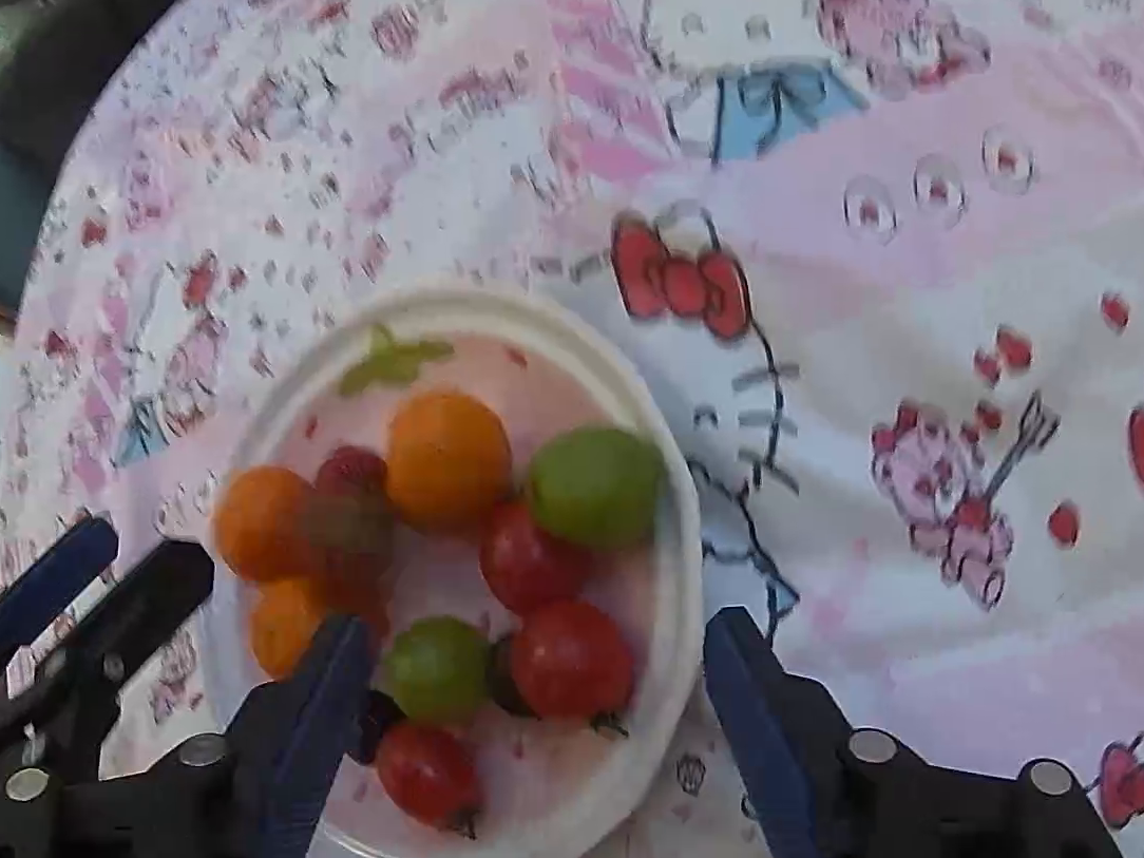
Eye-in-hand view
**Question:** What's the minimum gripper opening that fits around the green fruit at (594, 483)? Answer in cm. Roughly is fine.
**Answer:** roughly 3 cm

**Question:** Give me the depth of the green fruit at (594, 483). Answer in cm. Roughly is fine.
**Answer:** roughly 15 cm

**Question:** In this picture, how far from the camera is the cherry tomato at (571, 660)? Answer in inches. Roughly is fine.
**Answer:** roughly 6 in

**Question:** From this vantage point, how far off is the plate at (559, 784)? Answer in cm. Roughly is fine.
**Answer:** roughly 16 cm

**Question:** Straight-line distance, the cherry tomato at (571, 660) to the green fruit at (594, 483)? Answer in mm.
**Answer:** roughly 43 mm

